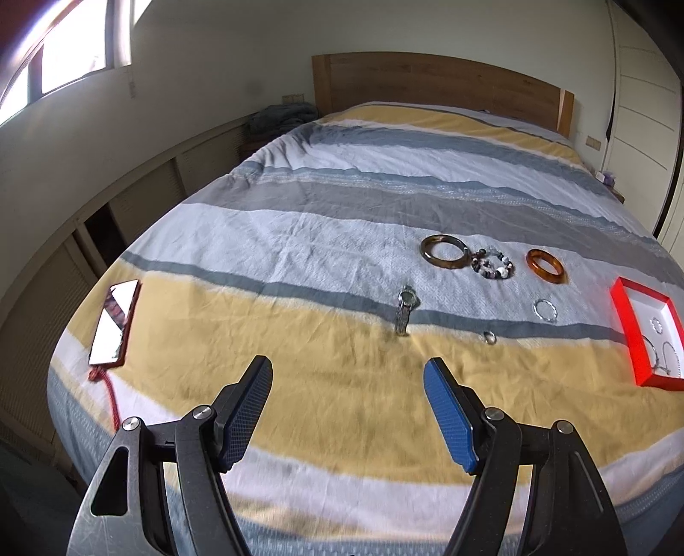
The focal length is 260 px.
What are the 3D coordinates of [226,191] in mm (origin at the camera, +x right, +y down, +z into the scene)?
(-290, -237, 551)

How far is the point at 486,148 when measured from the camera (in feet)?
2.89

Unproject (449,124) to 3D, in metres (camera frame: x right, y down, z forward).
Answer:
(0.523, -0.860, 1.087)

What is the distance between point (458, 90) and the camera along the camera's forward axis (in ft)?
4.01

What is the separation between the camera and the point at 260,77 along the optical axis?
4.603 feet

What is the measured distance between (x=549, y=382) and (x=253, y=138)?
192.8 cm

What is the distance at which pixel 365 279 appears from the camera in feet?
1.09

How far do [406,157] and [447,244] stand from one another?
1.528ft

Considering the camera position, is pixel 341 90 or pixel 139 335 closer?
pixel 139 335

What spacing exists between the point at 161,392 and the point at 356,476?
0.21 meters

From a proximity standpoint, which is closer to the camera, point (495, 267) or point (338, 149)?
point (495, 267)

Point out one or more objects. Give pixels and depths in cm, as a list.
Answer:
- watch [405, 314]: 29.5 cm

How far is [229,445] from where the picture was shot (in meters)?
0.06

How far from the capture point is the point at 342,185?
0.56 meters

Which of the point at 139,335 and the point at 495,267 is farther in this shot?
the point at 495,267

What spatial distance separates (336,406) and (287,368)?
61 mm

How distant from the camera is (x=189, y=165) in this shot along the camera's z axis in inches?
44.20

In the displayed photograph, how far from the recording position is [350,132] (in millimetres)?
1027
